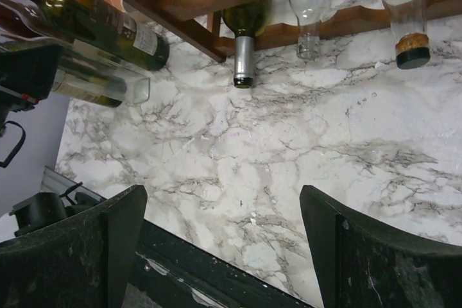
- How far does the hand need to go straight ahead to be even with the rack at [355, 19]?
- 243 millimetres.
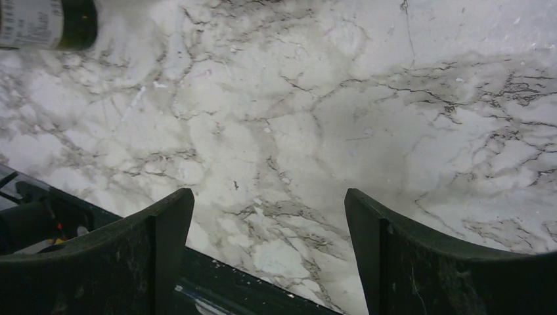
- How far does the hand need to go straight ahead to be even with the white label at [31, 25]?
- 177 millimetres.
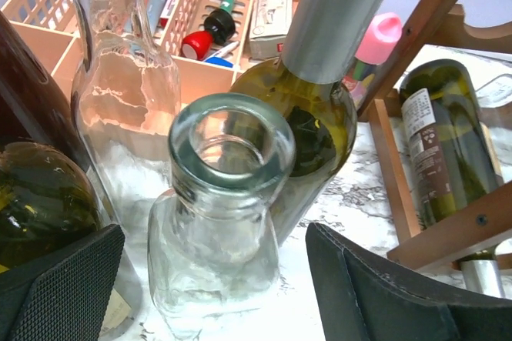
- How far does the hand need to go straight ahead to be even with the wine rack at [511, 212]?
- 43 millimetres.
